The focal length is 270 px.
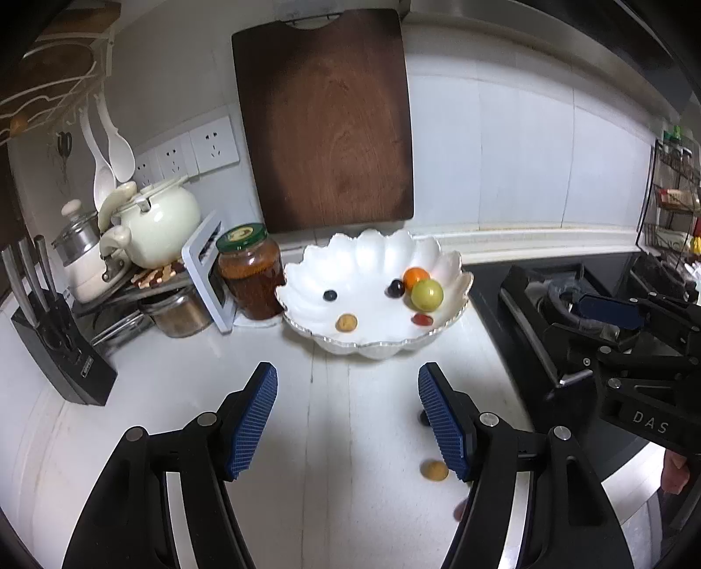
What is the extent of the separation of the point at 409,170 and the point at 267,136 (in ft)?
0.781

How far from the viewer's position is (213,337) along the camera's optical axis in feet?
1.378

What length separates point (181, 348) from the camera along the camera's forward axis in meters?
0.406

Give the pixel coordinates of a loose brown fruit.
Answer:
(434, 471)

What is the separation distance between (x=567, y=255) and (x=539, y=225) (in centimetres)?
10.1

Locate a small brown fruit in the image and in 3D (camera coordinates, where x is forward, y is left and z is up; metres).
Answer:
(346,324), at (0.371, 0.001, -0.038)

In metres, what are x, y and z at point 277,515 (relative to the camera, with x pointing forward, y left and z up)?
(0.199, 0.071, -0.221)

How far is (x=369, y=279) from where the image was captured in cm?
47.7

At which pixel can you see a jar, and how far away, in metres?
[250, 276], 0.370 metres

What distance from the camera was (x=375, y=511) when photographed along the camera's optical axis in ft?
0.647

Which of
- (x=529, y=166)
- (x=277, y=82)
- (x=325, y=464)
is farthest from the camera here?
(x=529, y=166)

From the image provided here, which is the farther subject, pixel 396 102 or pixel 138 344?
pixel 138 344

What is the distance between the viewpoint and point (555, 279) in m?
0.350

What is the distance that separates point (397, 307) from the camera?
0.412 meters

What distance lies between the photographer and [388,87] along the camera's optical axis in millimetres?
316

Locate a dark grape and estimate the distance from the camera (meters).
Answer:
(395,289), 0.416 meters

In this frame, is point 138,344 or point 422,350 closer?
point 422,350

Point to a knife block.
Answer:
[57,346]

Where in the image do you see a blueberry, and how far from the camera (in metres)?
[330,296], 0.437 metres

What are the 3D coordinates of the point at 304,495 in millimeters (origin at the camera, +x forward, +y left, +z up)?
(217, 44, -202)

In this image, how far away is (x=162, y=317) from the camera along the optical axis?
15.11 inches

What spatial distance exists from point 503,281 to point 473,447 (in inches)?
15.66

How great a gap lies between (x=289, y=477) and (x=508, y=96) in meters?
0.669
